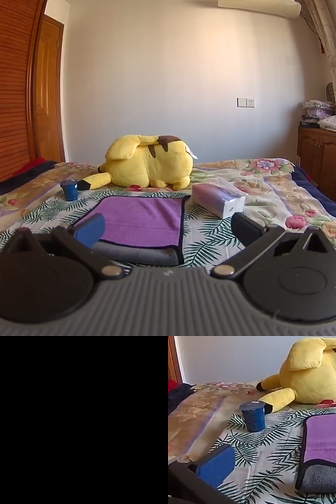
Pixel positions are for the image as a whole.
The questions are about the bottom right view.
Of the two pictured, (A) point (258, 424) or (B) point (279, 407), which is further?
(B) point (279, 407)

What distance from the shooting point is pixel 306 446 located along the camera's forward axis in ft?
1.616

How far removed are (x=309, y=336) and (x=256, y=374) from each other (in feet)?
1.719

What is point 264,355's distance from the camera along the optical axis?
5.920 feet

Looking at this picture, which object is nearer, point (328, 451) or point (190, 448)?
point (328, 451)

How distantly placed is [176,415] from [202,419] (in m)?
0.108

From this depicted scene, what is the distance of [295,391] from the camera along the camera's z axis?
756 mm

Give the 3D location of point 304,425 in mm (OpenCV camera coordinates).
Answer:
(132, 16, 594)

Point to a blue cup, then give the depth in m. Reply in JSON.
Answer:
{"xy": [253, 415], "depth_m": 0.602}

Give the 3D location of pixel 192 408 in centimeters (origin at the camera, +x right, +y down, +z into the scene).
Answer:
(-21.2, -3.5, 82.2)

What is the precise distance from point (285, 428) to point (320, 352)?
301mm

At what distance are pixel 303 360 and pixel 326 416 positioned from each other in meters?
0.210

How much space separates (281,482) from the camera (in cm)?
39.8

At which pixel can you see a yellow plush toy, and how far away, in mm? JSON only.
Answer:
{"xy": [333, 374], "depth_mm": 733}

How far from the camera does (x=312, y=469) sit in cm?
36.8

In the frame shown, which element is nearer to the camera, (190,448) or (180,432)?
(190,448)

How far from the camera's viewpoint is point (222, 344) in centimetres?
184.6

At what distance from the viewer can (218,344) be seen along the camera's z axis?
1858 millimetres

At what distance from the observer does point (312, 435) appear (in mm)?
534
